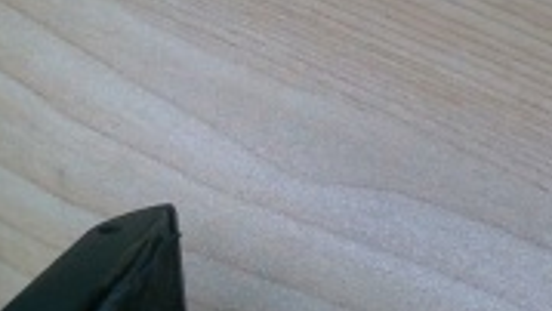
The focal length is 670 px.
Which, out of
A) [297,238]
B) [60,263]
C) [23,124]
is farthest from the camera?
[23,124]

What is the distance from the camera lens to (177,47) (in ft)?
0.452

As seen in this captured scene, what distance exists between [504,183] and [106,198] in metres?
0.069

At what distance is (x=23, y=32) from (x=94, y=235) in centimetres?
7.6

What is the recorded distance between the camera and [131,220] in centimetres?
8.6

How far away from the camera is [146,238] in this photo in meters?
0.081

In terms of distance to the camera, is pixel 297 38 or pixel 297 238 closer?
pixel 297 238

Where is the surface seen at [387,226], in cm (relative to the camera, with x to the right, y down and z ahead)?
(1.9, 1.2, 11.1)

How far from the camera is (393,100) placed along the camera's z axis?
0.408ft

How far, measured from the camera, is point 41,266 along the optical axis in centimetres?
11.4

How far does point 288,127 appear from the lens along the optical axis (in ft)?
0.407

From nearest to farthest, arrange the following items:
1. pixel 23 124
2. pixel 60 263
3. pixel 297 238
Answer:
pixel 60 263, pixel 297 238, pixel 23 124

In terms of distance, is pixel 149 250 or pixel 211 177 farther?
pixel 211 177

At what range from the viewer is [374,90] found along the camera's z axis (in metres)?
0.126

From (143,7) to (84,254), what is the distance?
3.09 inches

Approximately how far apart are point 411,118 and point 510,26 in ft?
0.100

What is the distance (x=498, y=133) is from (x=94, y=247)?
0.073 meters

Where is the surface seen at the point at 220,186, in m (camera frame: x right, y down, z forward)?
(-0.009, 0.005, 0.119)

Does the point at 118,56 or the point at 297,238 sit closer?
the point at 297,238

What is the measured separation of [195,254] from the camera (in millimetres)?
113

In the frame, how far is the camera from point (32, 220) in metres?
0.120

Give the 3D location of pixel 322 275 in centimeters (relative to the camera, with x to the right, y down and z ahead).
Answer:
(0.8, 1.9, 10.7)

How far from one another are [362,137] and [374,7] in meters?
0.032
